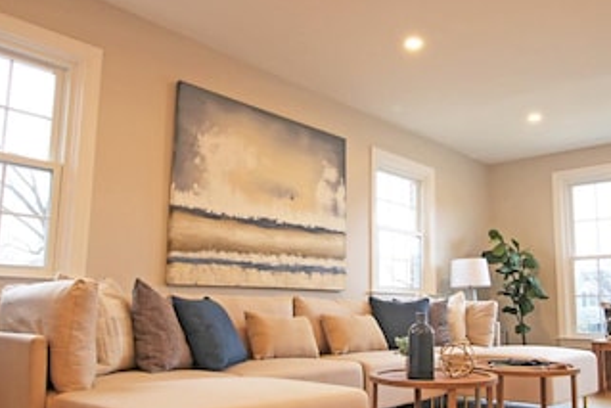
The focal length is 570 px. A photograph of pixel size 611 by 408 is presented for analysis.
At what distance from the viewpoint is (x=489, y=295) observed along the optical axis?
20.9 feet

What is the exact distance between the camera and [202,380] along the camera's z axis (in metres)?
2.39

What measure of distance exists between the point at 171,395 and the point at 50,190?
169 cm

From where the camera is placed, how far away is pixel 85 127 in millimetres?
3286

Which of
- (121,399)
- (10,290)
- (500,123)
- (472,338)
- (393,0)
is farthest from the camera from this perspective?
(500,123)

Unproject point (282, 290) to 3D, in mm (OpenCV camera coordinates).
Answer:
(-157, 648, 4221)

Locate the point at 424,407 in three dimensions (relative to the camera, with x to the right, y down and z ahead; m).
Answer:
(0.91, 1.54, 4.17)

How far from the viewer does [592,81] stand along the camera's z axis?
172 inches

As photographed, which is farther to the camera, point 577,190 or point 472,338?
point 577,190

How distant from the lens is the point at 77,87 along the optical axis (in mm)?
3320

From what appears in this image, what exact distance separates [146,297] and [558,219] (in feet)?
16.2

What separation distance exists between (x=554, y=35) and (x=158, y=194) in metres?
2.73

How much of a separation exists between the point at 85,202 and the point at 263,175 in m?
1.32

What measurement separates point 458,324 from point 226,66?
271cm

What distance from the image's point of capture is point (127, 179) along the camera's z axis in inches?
135

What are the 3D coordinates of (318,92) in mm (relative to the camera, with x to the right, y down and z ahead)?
(128, -903, 4770)

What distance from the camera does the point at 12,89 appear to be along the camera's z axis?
318cm

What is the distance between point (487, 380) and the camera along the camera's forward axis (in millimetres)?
2440

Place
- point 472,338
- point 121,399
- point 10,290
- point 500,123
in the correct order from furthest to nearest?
point 500,123 → point 472,338 → point 10,290 → point 121,399

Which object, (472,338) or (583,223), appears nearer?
(472,338)

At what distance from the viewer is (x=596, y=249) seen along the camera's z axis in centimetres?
599

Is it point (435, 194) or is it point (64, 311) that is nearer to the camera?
point (64, 311)

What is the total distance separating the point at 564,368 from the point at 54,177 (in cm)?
290
